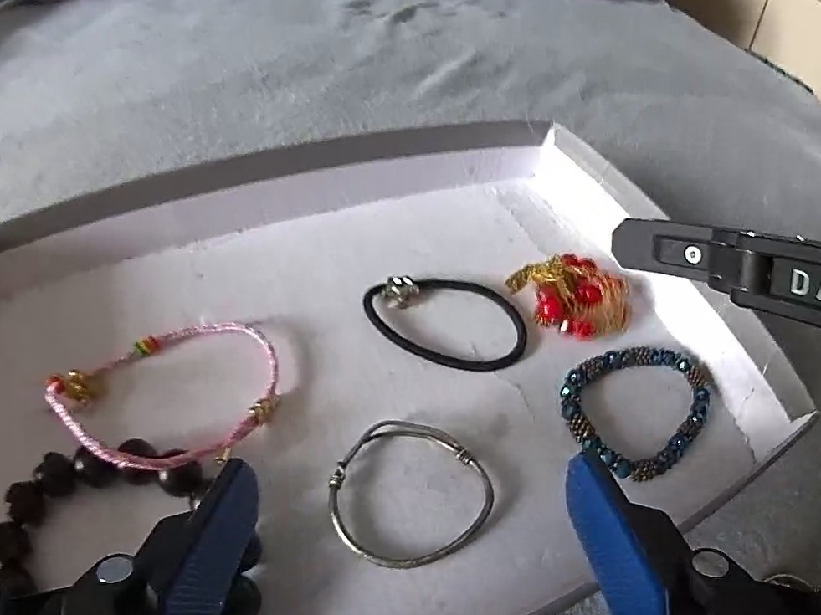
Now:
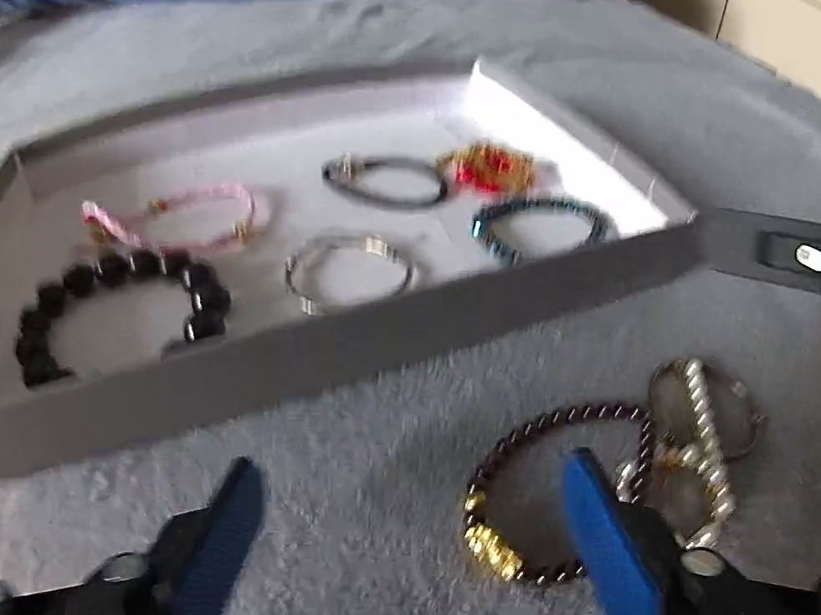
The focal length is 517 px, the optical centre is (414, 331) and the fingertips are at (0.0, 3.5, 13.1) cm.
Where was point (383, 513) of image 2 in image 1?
out of view
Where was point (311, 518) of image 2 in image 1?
out of view
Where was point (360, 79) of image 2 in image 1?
[402, 151]
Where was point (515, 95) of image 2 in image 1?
[596, 181]
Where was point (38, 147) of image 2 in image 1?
out of view
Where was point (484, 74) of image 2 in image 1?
[559, 147]
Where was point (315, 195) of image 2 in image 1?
[358, 340]
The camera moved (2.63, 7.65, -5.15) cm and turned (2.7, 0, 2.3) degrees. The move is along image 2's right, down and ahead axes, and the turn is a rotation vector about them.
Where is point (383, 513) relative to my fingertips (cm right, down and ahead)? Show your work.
Match in image 1: out of view, so can't triangulate
Depth by eye ≈ 13.5 cm
Right of the camera ≈ -0.8 cm
Down from the camera ≈ 5.0 cm
From the fingertips = (right, down, depth) - fingertips = (-0.8, 5.0, 13.5) - (0.0, 3.5, 13.1) = (-0.8, 1.5, 0.4) cm
Between the fingers? maybe
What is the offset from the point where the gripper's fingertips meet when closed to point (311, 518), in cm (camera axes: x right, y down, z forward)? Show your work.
Match in image 1: out of view, so can't triangulate
Depth by eye ≈ 13.2 cm
Right of the camera ≈ -2.8 cm
Down from the camera ≈ 5.1 cm
From the fingertips = (right, down, depth) - fingertips = (-2.8, 5.1, 13.2) - (0.0, 3.5, 13.1) = (-2.8, 1.6, 0.1) cm
Between the fingers? maybe
